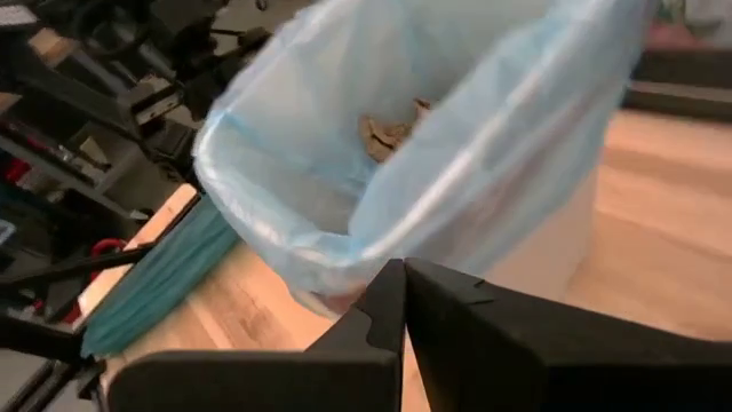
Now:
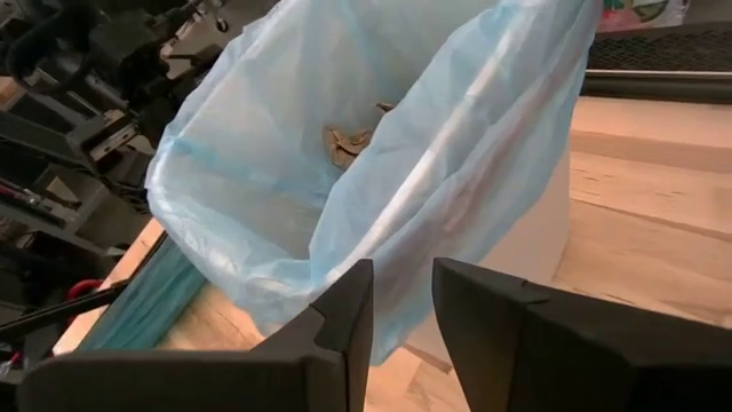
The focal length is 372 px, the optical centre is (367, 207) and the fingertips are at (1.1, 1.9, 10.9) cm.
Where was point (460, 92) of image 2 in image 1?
[502, 98]
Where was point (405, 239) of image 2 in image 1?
[439, 229]
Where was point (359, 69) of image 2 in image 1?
[401, 64]
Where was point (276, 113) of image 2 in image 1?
[318, 99]
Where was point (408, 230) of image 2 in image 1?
[443, 221]
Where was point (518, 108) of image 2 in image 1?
[555, 118]
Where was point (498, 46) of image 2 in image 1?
[544, 57]
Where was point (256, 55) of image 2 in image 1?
[307, 41]
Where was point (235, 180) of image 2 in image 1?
[274, 157]
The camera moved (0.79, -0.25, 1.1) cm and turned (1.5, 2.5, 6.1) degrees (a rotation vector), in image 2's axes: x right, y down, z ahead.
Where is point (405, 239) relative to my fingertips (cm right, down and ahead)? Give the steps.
Match in image 1: (439, 229)
Lens distortion: small
Corrected for the turn = (439, 229) rotated by (-1.5, -2.5, -6.1) degrees = (425, 232)
Parallax in x = 425 - 405 = 20 px
Pixels from centre = 425 - 367 = 58 px
Depth = (focal length × move right - pixels from centre × move ahead) / parallax = (372 × 0.79 - 58 × 1.1) / 20 = (293.88 - 63.8) / 20 = 230.08 / 20 = 11.5 cm
Right of the camera = (x - centre x) × depth / focal length = (405 - 367) × 11.5 / 372 = 1.2 cm
Down from the camera = (y - centre y) × depth / focal length = (239 - 207) × 11.5 / 372 = 1.0 cm
From the fingertips = (right, down, depth) - fingertips = (1.2, 1.0, 11.5) - (1.1, 1.9, 10.9) = (0.1, -0.9, 0.6) cm
Between the fingers? maybe
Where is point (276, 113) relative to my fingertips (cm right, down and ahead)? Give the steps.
Match in image 1: (318, 99)
Lens distortion: small
Corrected for the turn = (318, 99) rotated by (-1.5, -2.5, -6.1) degrees = (291, 115)
Parallax in x = 291 - 276 = 15 px
Pixels from centre = 291 - 367 = -76 px
Depth = (focal length × move right - pixels from centre × move ahead) / parallax = (372 × 0.79 - (-76) × 1.1) / 15 = (293.88 - (-83.6)) / 15 = 377.48 / 15 = 25.2 cm
Right of the camera = (x - centre x) × depth / focal length = (276 - 367) × 25.2 / 372 = -6.2 cm
Down from the camera = (y - centre y) × depth / focal length = (113 - 207) × 25.2 / 372 = -6.4 cm
From the fingertips = (right, down, depth) - fingertips = (-6.2, -6.4, 25.2) - (1.1, 1.9, 10.9) = (-7.3, -8.3, 14.3) cm
Between the fingers? no
